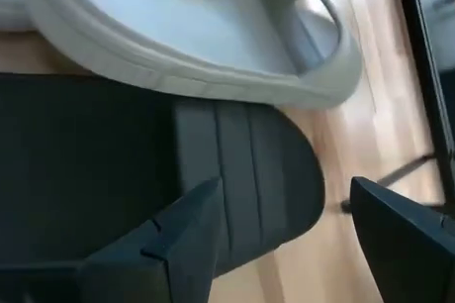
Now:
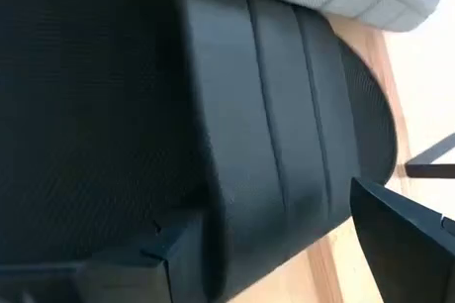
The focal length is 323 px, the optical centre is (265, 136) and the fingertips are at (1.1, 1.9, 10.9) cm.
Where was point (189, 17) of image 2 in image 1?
[178, 120]
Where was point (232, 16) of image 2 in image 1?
[203, 116]
